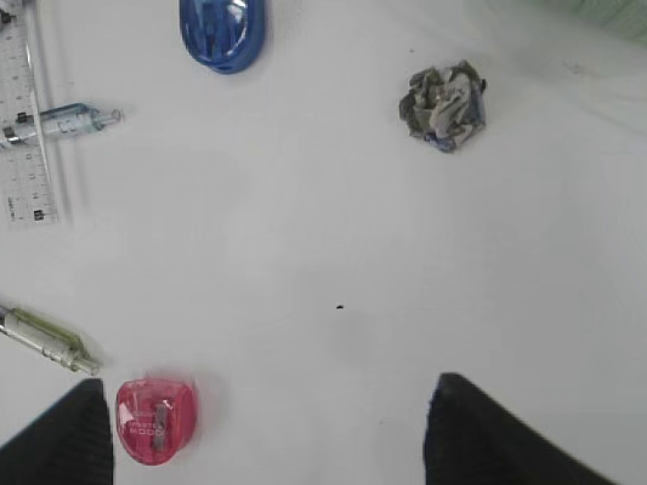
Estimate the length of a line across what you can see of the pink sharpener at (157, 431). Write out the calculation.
True span ≈ 4.2 cm
Opposite edges: (157, 377), (157, 464)
Span in pixels = 464 - 377 = 87 px
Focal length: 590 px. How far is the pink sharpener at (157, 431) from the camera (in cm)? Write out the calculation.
Depth = focal length × true span / span in pixels = 590 × 4.2 / 87 = 28.5 cm
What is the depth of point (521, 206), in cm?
25.1
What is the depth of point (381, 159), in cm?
26.6
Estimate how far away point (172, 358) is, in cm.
30.6
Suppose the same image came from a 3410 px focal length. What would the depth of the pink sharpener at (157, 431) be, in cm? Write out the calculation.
Depth = focal length × true span / span in pixels = 3410 × 4.2 / 87 = 164.6 cm
